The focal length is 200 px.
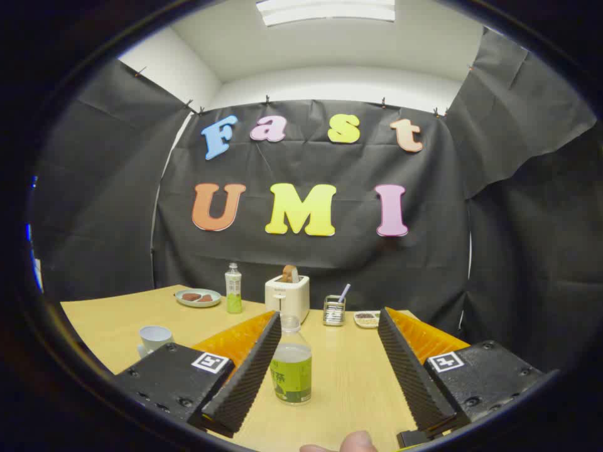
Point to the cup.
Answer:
(153, 338)

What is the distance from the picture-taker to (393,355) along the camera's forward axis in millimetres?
88

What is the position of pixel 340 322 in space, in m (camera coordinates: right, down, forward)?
(0.121, 0.372, 0.599)

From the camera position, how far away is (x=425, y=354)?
0.219ft

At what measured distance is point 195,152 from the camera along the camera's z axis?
109.6 cm

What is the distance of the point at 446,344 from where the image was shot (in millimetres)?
67

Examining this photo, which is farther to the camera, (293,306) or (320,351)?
(293,306)

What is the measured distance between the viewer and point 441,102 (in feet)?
3.216

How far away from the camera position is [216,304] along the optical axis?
736mm

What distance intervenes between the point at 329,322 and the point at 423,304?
0.500 m

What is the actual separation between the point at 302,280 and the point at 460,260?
75.6 centimetres

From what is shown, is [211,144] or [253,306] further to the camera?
[211,144]

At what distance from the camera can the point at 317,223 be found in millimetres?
929

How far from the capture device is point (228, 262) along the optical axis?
94.1 cm

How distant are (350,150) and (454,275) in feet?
2.990

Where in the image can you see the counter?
(357, 383)

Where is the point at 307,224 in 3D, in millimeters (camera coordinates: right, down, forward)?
(27, -8, 938)

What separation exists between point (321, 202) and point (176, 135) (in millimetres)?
1190
